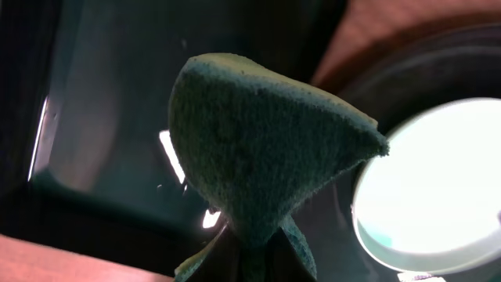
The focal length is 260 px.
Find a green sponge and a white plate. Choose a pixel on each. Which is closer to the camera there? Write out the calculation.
Green sponge: at (268, 136), depth ≈ 6.5 cm
White plate: at (427, 200), depth ≈ 26.1 cm
Depths: 6.5 < 26.1
Answer: green sponge
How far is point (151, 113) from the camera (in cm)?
20.9
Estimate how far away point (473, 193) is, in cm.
26.3
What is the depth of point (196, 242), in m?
0.258
